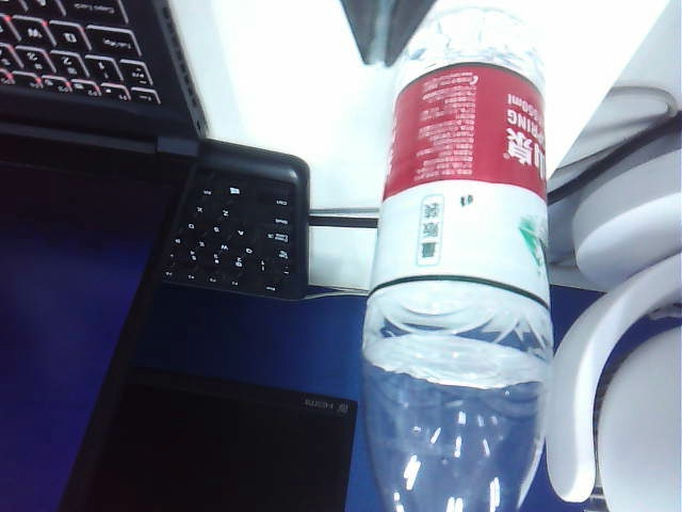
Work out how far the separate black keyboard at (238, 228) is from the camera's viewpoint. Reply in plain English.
Close to 353 mm.
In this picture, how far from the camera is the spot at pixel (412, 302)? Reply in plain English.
Around 152 mm.
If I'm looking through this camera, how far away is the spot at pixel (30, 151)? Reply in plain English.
Roughly 287 mm.
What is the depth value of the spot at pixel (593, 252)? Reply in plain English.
It's 354 mm away.
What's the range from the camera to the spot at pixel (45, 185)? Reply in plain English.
I'd estimate 278 mm.
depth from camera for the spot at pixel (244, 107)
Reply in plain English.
The spot at pixel (244, 107) sits about 290 mm away.
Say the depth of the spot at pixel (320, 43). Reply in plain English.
The depth is 242 mm.
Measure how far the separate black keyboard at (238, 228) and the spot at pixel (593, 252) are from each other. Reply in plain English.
I get 259 mm.
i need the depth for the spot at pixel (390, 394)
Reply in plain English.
Its depth is about 152 mm.
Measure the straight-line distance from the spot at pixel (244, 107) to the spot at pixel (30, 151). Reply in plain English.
Roughly 129 mm.
